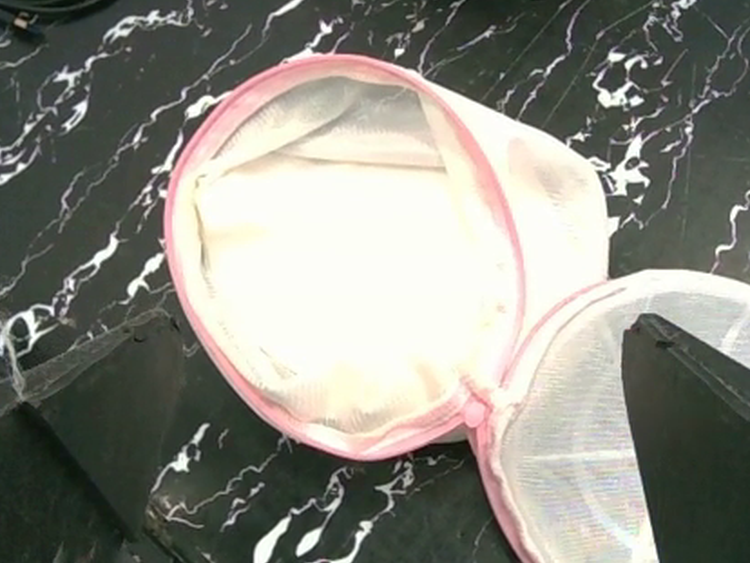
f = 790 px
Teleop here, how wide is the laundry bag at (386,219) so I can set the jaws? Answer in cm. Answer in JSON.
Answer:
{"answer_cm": 16.7}
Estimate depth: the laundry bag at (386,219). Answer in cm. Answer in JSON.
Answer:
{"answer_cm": 37.7}
